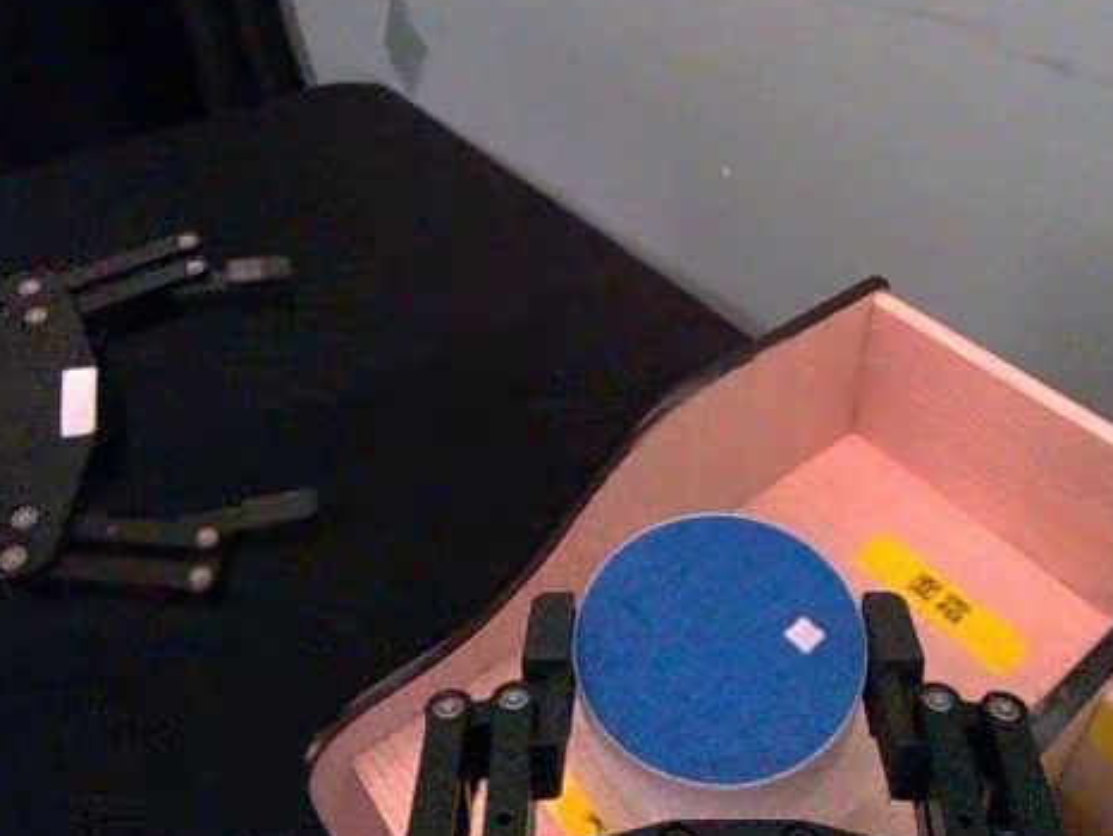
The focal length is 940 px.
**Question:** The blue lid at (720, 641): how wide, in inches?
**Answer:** about 1.8 in

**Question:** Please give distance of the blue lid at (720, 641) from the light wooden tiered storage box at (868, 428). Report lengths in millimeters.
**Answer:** about 155 mm

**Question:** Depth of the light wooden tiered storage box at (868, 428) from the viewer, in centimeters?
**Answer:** about 29.5 cm

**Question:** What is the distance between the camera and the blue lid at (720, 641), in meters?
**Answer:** about 0.151 m

